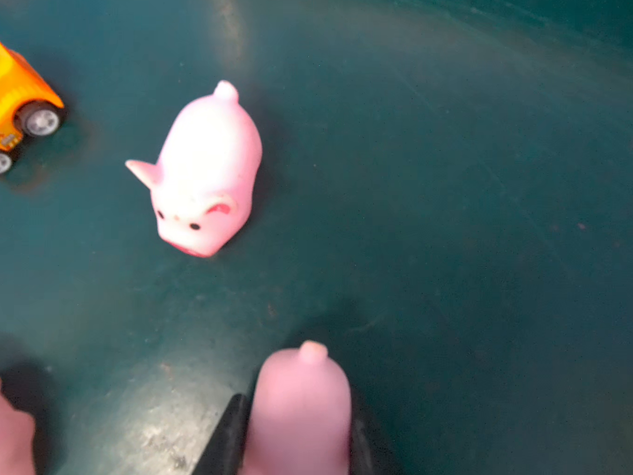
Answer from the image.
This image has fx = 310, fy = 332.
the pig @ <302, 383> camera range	8.2 centimetres
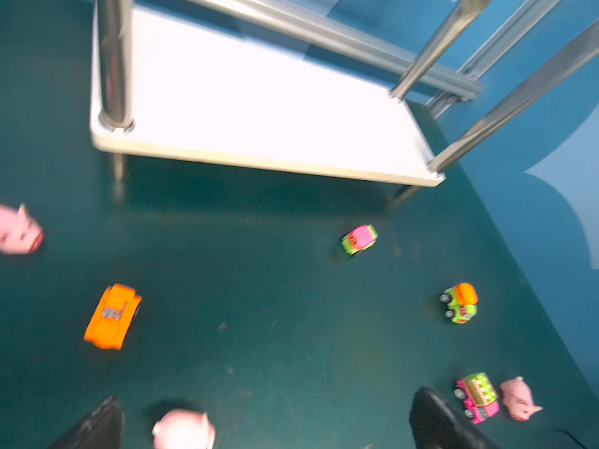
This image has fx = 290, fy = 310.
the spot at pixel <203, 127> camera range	29.7 centimetres
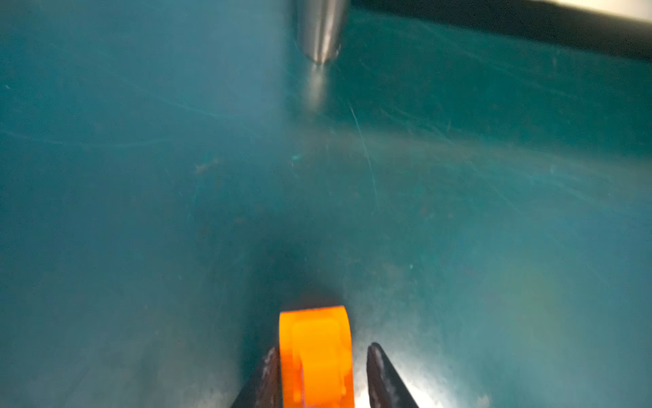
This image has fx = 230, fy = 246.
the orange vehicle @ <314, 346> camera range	8.2 centimetres
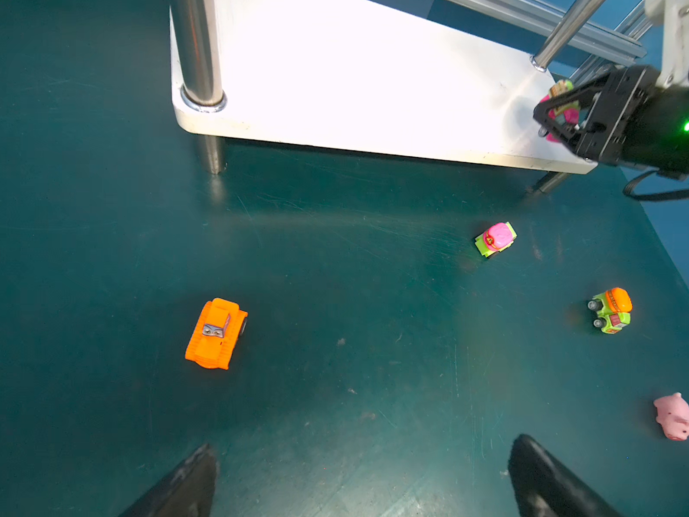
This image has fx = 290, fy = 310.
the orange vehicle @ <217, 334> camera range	19.7 centimetres
